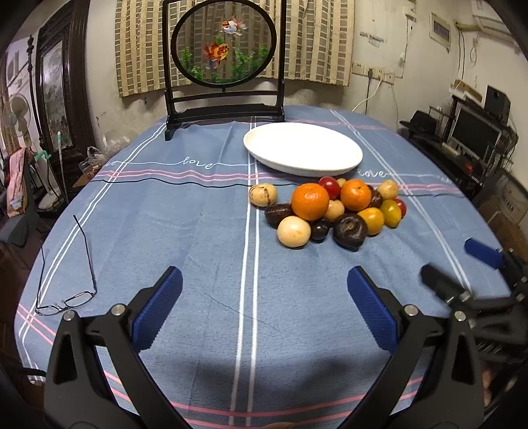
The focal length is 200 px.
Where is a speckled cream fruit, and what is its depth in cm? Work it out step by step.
Position in the image: (294, 231)
Opposite edges: (277, 231), (310, 231)
Size in pixels = 310 - 277 = 33 px
Real size ≈ 4.0 cm
Depth = focal length × real size / size in pixels = 200 × 4.0 / 33 = 24.2 cm
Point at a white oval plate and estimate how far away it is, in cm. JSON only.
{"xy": [292, 148], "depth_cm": 44.4}
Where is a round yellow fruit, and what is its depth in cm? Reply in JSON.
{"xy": [373, 216], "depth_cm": 24.6}
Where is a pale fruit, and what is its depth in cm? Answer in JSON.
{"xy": [336, 209], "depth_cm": 25.7}
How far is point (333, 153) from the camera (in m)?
0.434
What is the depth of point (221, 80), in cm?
50.3
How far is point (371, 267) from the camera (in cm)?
21.4
